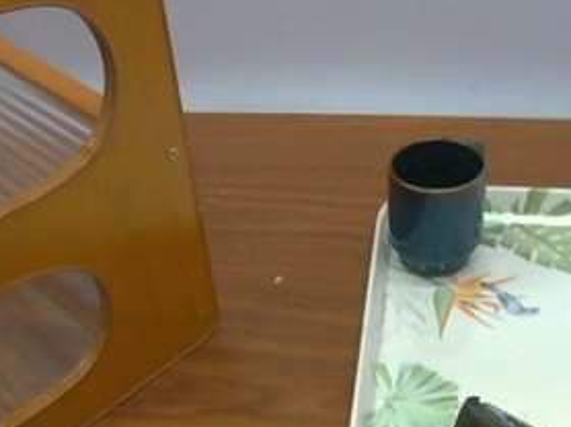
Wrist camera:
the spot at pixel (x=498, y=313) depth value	54.9 cm
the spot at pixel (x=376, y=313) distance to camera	54.8 cm
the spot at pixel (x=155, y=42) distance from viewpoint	41.5 cm
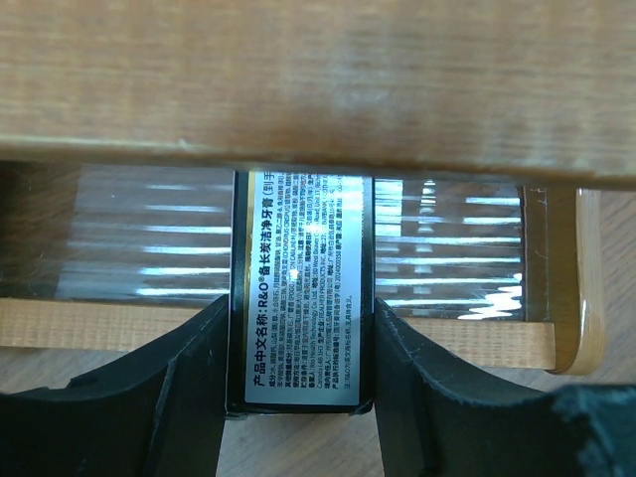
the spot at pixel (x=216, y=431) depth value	11.3 cm
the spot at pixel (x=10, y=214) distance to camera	18.5 cm
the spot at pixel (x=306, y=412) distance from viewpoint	11.9 cm
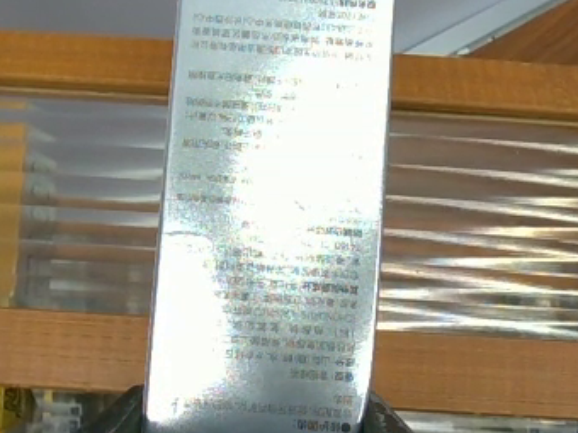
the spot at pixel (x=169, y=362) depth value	12.3 cm
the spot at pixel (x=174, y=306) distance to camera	12.5 cm
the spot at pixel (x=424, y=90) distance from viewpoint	19.5 cm
